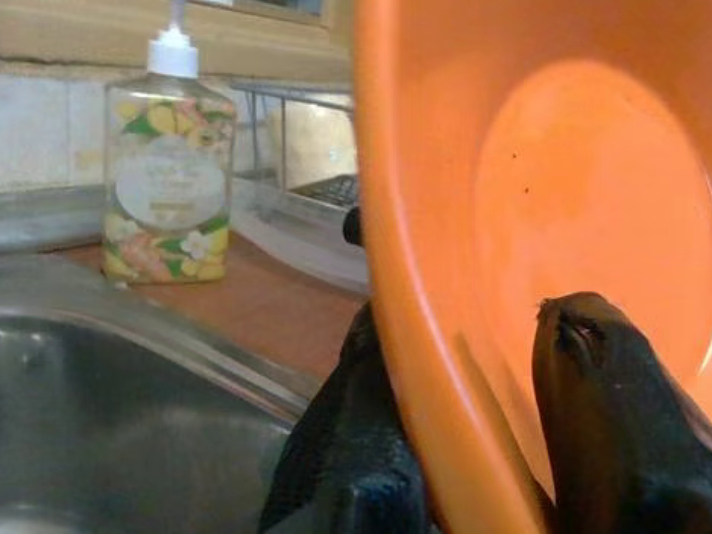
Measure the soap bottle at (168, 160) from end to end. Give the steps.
Real size ≈ 16.2 cm
Edge pixels: (166, 280), (171, 18)
Size in pixels = √((171 − 166)² + (280 − 18)²) = 262 px
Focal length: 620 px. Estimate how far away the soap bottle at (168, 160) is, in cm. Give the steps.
Distance = focal length × real size / size in pixels = 620 × 16.2 / 262 = 38.3 cm
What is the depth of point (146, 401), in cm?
32.2
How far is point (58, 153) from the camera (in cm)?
43.5
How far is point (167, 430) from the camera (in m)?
0.320
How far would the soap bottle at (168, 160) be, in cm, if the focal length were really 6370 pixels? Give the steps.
Distance = focal length × real size / size in pixels = 6370 × 16.2 / 262 = 393.9 cm
